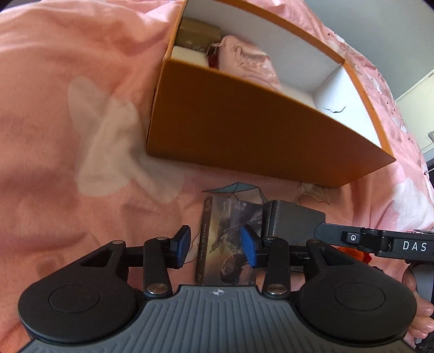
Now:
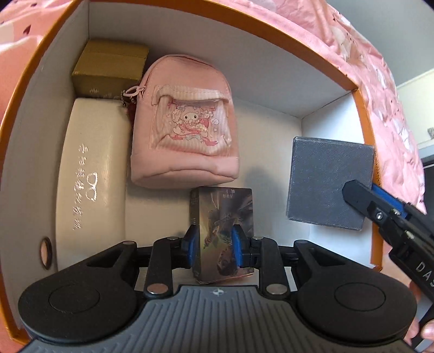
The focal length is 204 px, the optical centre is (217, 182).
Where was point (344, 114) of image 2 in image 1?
[341, 83]
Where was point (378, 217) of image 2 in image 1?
moved
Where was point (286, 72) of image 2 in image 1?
[299, 52]
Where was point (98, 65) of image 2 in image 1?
[195, 28]
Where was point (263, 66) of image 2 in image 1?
[285, 47]
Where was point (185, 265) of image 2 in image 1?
on the gripper
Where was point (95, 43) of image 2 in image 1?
[188, 18]
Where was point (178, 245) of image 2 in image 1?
on the gripper
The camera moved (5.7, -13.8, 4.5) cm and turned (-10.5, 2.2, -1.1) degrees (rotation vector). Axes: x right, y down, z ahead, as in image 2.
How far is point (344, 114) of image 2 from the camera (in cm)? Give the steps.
In image 1: (341, 83)
Lens distortion: too large to triangulate
Estimated depth: about 19.9 cm
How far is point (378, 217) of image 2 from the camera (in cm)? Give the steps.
In image 1: it moved, so can't triangulate
Estimated depth: about 11.4 cm
